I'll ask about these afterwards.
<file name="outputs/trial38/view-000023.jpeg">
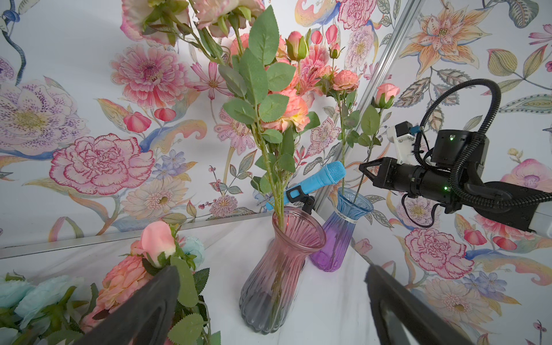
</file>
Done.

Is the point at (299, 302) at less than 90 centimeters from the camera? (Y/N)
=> Y.
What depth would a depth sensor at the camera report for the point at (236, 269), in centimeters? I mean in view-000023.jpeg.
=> 46.6 centimeters.
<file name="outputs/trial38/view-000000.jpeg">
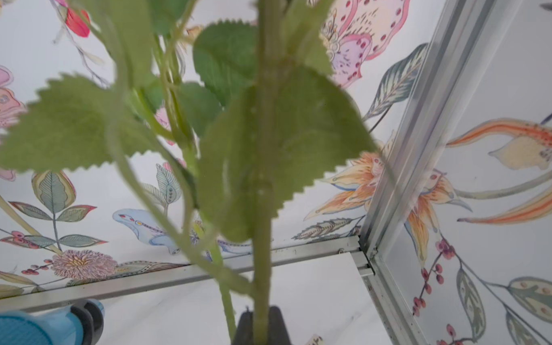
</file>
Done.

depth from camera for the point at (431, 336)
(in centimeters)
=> 39.7 centimeters.
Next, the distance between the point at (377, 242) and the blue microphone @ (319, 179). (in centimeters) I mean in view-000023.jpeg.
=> 44.6 centimeters.
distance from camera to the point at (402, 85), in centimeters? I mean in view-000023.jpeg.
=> 68.0 centimeters.
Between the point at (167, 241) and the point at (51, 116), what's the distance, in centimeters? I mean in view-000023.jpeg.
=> 27.7 centimeters.
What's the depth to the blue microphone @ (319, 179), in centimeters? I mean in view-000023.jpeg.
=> 46.8 centimeters.
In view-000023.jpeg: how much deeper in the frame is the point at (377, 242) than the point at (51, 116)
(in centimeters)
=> 41.1 centimeters.
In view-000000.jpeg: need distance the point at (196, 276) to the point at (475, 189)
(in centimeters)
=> 38.5 centimeters.
